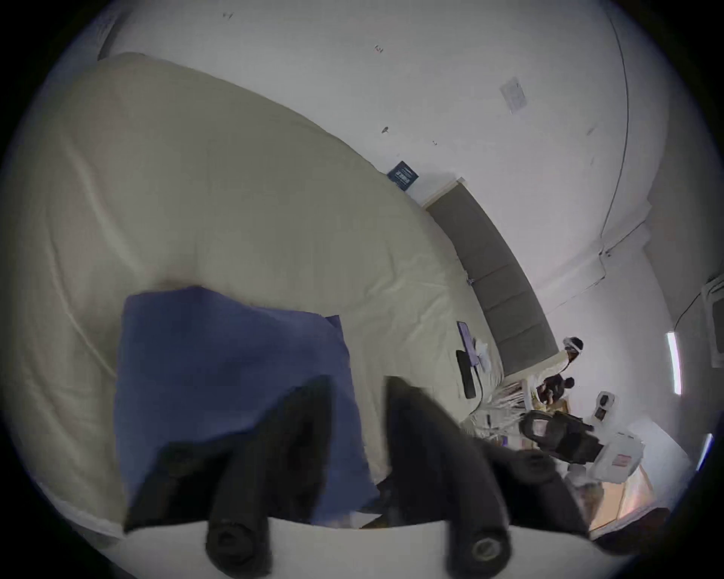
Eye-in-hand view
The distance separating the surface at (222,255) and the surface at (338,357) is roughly 0.19 meters.
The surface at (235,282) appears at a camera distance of 0.21 meters.
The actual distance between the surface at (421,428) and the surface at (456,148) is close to 1.42 meters.
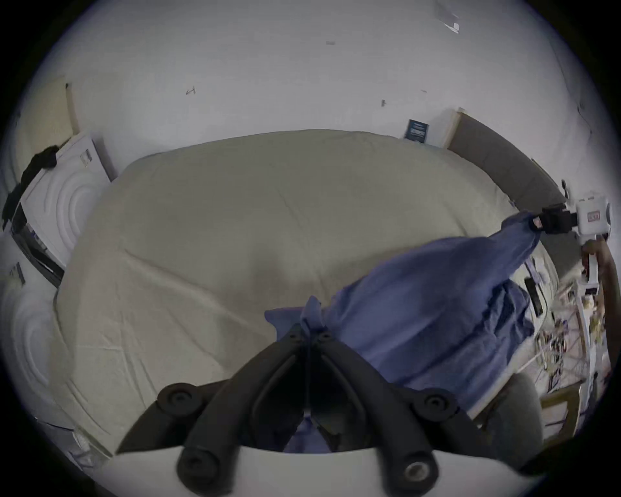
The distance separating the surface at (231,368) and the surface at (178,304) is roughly 0.14 meters.
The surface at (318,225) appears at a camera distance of 0.36 meters.
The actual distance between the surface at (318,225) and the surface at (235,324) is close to 0.24 meters.
